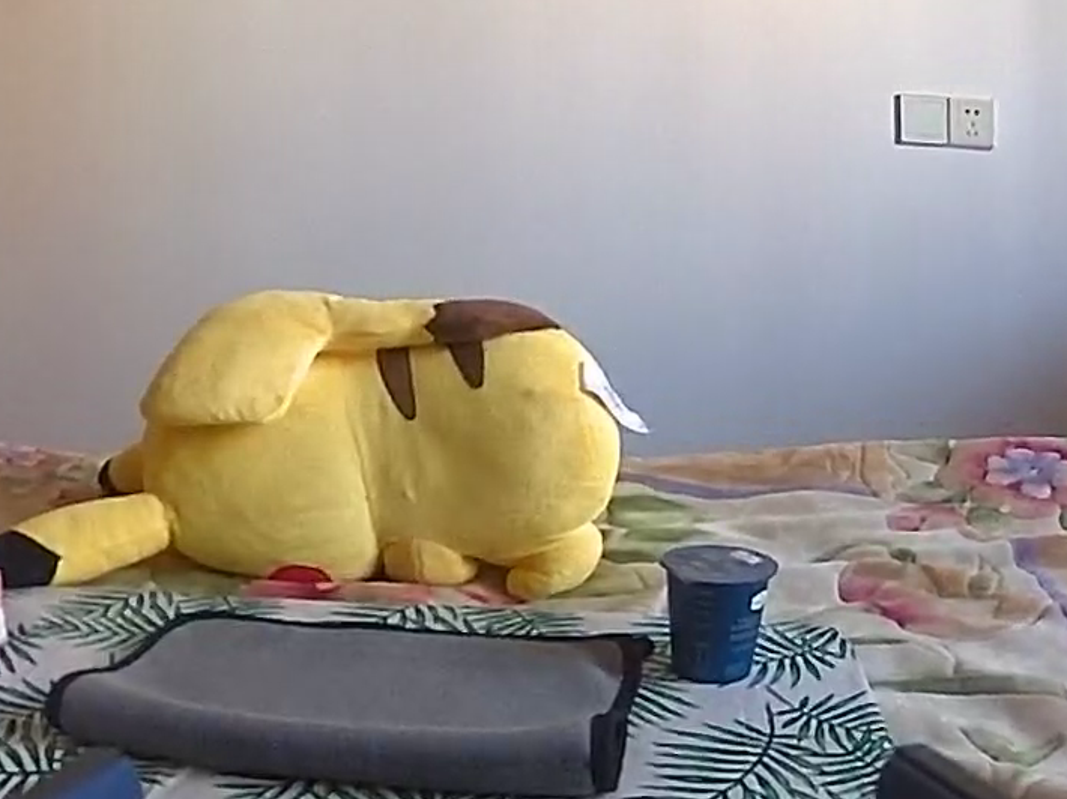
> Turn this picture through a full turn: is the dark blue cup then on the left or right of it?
right
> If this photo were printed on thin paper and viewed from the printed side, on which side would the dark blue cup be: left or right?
right
